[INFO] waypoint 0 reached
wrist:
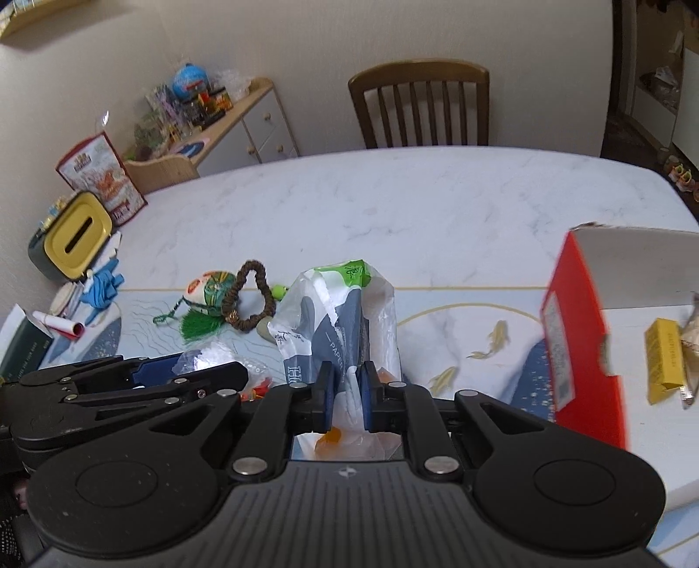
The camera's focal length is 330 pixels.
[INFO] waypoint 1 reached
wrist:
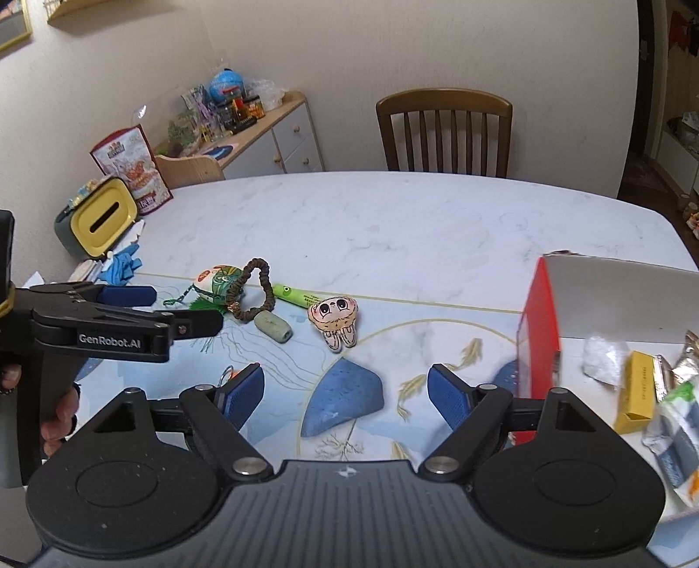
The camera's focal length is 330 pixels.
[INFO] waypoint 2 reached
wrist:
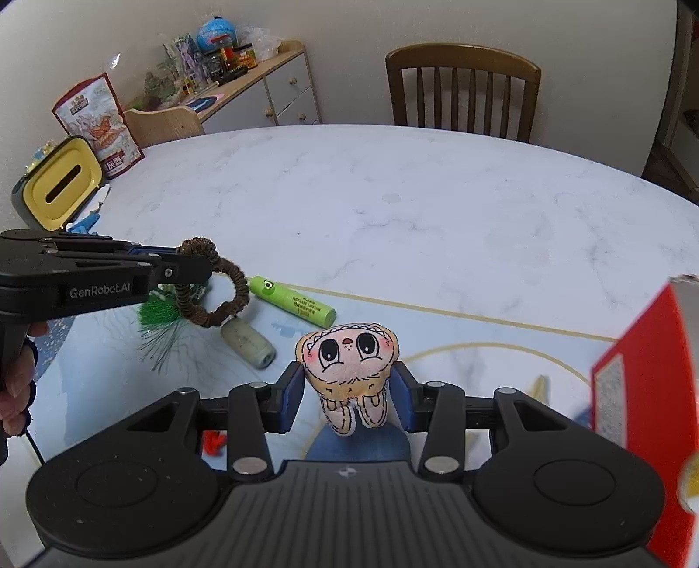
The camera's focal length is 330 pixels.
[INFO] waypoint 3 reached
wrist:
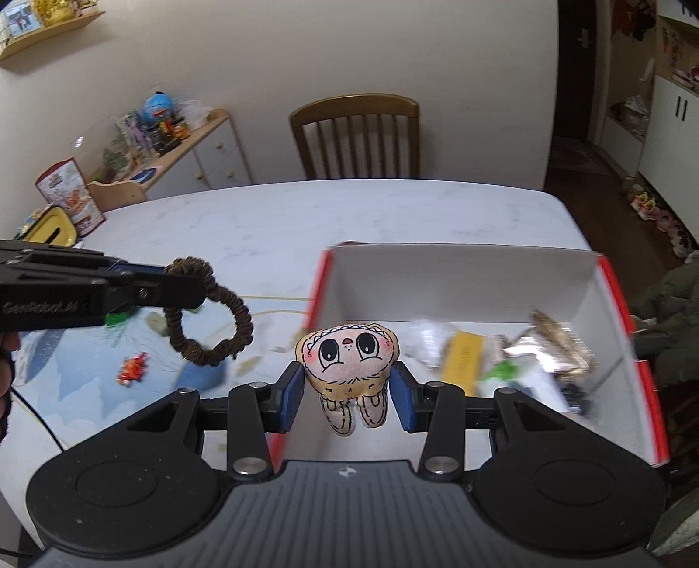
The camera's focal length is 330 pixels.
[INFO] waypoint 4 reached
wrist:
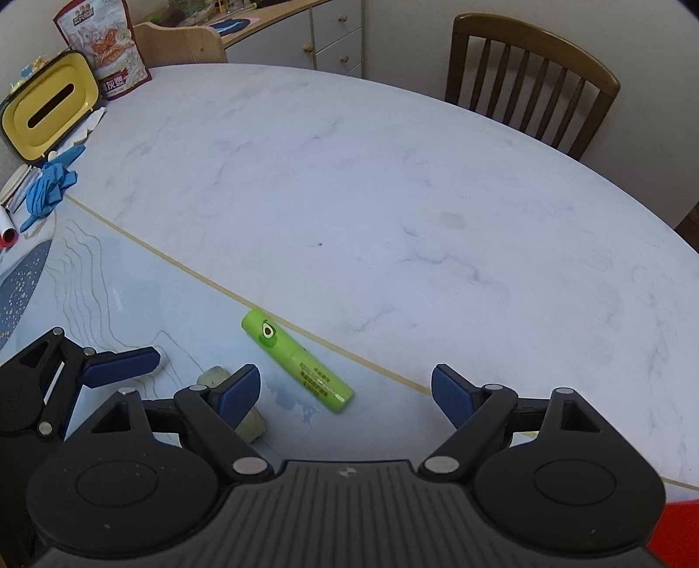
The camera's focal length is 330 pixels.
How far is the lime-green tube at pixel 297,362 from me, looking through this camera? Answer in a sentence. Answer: Measured from the camera, the lime-green tube at pixel 297,362 is 18.1 cm away.
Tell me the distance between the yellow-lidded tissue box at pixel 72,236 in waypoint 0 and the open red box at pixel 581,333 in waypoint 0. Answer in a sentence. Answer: From the yellow-lidded tissue box at pixel 72,236 in waypoint 0 to the open red box at pixel 581,333 in waypoint 0 it is 81.6 cm.
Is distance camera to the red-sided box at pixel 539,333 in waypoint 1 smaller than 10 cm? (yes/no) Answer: no
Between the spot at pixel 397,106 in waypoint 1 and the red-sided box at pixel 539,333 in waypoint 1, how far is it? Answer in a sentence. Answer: A string stretched from the red-sided box at pixel 539,333 in waypoint 1 to the spot at pixel 397,106 in waypoint 1 would measure 94.9 cm.
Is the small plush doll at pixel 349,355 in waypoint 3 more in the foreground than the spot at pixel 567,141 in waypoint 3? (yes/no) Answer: yes
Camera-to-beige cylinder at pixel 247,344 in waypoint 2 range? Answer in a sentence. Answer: The distance between the lens and the beige cylinder at pixel 247,344 in waypoint 2 is 23.6 cm.
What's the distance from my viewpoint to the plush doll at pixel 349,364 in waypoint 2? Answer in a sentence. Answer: Looking through the camera, the plush doll at pixel 349,364 in waypoint 2 is about 14.1 cm away.
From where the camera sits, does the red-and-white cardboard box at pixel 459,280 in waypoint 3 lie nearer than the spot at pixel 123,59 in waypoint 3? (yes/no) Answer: yes
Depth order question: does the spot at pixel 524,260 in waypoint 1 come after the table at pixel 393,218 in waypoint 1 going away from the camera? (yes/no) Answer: no
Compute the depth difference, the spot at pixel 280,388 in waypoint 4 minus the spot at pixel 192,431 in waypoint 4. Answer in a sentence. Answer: The depth gap between the spot at pixel 192,431 in waypoint 4 and the farther spot at pixel 280,388 in waypoint 4 is 12.1 cm.
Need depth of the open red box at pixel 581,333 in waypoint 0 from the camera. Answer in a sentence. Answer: Seen from the camera, the open red box at pixel 581,333 in waypoint 0 lies at a depth of 18.6 cm.
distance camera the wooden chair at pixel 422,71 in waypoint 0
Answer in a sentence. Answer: The distance from the camera to the wooden chair at pixel 422,71 in waypoint 0 is 82.5 cm.
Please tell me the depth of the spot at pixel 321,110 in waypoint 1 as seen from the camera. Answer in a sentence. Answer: The z-distance from the camera to the spot at pixel 321,110 in waypoint 1 is 112.3 cm.
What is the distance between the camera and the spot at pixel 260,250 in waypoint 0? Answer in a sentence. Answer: The spot at pixel 260,250 in waypoint 0 lies at roughly 43.8 cm from the camera.
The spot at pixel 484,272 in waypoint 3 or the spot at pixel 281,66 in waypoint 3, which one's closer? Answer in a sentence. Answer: Comparing the spot at pixel 281,66 in waypoint 3 and the spot at pixel 484,272 in waypoint 3, the smaller distance from the camera belongs to the spot at pixel 484,272 in waypoint 3.
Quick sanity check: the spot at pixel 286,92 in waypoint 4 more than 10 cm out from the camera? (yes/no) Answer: yes
